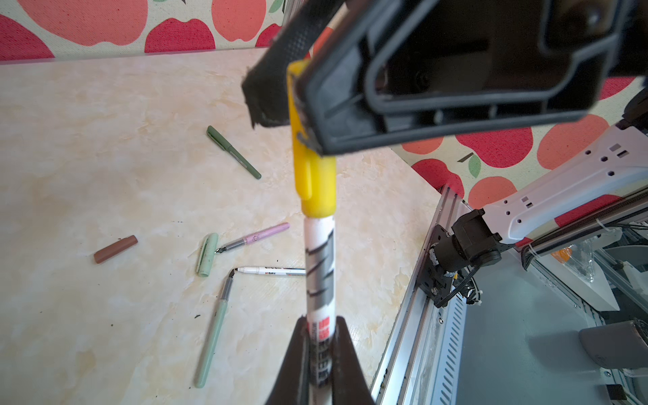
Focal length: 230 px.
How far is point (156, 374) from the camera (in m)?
0.24
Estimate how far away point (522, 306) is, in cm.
55.1
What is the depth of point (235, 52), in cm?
64.4
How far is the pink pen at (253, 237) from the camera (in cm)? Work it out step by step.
Physical span ≈ 12.1 cm
Edges: (215, 251), (289, 225)
Apparent span = √((289 - 215)² + (251 - 225)²) = 78 px
Depth = focal length · physical span / apparent span = 230 · 12.1 / 78 = 35.7 cm
